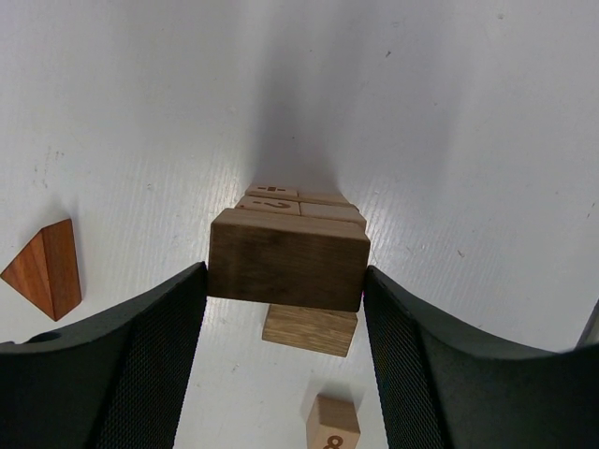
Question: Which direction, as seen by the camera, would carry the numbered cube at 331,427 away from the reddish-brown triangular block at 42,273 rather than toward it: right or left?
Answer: right

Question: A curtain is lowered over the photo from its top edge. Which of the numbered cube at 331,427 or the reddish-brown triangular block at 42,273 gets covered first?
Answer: the reddish-brown triangular block

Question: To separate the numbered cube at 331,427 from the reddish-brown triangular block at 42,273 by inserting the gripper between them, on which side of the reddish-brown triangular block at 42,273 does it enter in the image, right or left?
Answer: right

